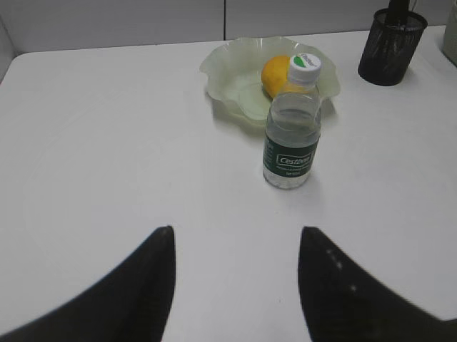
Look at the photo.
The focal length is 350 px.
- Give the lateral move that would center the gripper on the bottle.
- 6.5 cm to the right
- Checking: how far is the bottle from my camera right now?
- 37.7 cm
